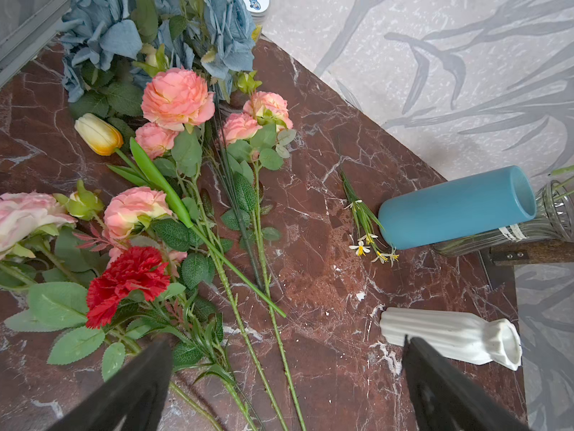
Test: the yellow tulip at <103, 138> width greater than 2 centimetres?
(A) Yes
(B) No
A
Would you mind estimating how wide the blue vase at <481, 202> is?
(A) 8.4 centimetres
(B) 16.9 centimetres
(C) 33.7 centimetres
A
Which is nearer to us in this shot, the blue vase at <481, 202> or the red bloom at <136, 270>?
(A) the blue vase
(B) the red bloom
B
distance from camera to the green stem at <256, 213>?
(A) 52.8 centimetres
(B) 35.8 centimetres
B
